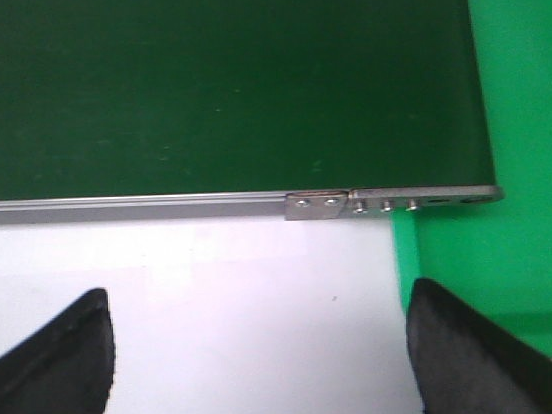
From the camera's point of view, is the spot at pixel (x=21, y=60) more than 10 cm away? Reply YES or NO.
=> YES
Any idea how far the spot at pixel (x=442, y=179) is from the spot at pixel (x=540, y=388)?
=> About 20.2 cm.
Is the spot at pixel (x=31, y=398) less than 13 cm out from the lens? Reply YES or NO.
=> YES
